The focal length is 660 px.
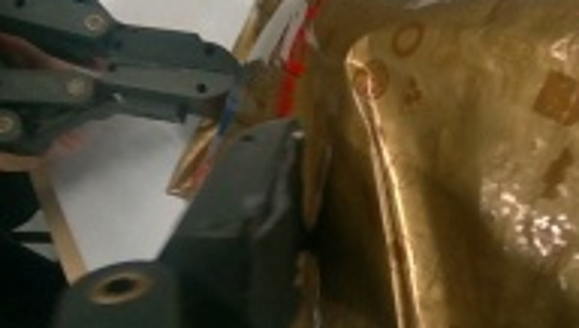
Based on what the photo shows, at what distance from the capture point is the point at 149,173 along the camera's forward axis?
0.24 meters

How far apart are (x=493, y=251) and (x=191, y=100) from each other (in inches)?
5.48

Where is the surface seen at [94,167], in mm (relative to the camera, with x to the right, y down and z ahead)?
(-75, 1, 273)

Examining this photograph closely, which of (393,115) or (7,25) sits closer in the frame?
(393,115)

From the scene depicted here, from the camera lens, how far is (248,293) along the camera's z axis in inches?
2.83

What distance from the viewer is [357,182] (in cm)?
7.9

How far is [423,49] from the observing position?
0.238 feet

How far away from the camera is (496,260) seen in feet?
0.21

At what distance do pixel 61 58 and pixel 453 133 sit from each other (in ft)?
0.56

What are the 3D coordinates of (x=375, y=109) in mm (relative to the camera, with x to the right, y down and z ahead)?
(10, -6, 76)

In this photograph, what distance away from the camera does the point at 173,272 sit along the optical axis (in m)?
0.07

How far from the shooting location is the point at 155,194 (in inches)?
9.41

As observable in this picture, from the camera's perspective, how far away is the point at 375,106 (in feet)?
0.25

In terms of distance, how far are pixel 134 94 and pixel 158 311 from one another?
0.14 meters

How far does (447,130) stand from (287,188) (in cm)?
2.5

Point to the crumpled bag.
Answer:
[538, 145]

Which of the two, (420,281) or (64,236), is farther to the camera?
(64,236)

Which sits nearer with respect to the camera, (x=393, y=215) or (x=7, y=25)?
(x=393, y=215)
